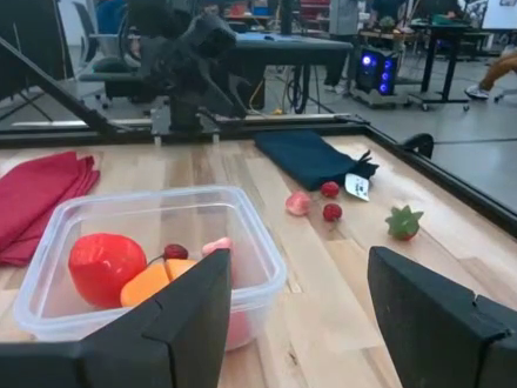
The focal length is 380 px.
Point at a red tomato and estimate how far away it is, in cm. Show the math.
Location: (107, 256)
Endpoints: (83, 297), (122, 237)
Size in pixels = √((122 − 83)² + (297 − 237)²) = 72 px
True size ≈ 5.4 cm
Depth = focal length × true size / size in pixels = 380 × 5.4 / 72 = 28.5 cm
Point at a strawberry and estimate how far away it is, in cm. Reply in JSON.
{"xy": [331, 211], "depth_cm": 46.1}
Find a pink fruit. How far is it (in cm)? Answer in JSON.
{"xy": [299, 201], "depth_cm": 47.0}
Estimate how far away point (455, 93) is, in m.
4.669
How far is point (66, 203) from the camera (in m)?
0.331
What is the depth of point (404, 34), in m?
3.770
